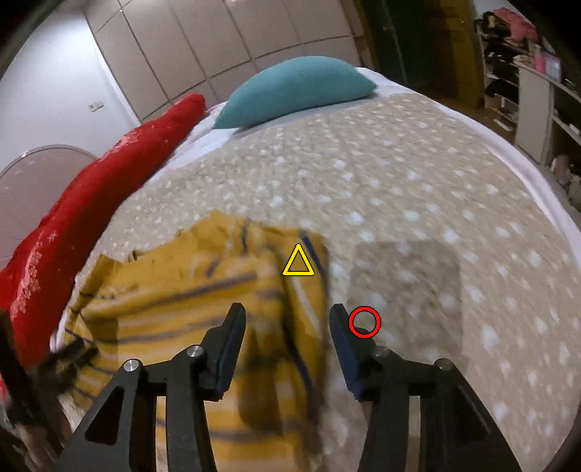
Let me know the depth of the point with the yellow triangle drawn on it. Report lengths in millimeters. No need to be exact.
166
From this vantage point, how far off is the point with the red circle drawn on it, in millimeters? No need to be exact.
151
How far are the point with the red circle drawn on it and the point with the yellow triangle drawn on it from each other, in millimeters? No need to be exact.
69
